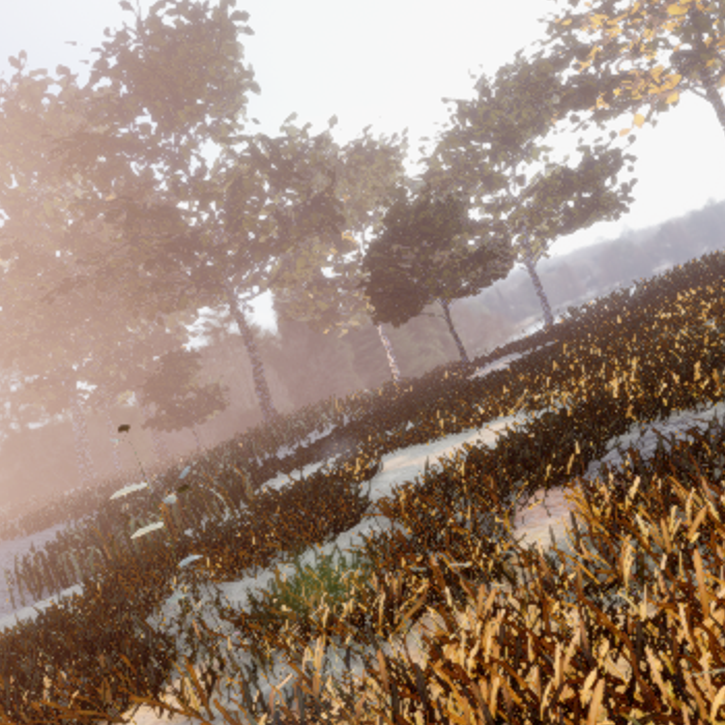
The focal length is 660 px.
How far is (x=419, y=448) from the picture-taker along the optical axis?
1373cm

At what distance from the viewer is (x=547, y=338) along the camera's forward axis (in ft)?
99.7

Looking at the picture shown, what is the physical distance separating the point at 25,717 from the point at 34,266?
51.4 m

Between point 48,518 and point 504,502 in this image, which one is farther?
point 48,518

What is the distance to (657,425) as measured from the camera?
28.3ft

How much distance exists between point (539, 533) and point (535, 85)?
1743 inches

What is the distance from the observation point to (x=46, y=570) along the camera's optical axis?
18.6 m

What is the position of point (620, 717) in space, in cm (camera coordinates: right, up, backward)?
(112, -155, -288)

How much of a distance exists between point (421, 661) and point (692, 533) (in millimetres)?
2068

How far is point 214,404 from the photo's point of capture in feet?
152

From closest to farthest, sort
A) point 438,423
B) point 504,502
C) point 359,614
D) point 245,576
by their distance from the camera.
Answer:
point 359,614
point 504,502
point 245,576
point 438,423

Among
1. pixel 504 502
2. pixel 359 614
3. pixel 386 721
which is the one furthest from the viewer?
pixel 504 502

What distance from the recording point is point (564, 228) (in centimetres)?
4645

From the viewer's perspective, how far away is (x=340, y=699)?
14.9 feet

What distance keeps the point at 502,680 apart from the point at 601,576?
6.21ft

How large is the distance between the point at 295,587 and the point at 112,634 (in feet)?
6.60

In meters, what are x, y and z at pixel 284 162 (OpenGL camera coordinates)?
(-4.39, 11.11, -37.11)

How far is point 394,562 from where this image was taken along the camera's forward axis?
6.38 meters

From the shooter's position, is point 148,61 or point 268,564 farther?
point 148,61

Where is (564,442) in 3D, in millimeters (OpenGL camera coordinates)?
(2567, -1027, -8504)

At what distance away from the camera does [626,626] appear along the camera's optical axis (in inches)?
147

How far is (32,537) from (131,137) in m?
23.2

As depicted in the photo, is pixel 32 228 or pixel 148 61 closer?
pixel 148 61
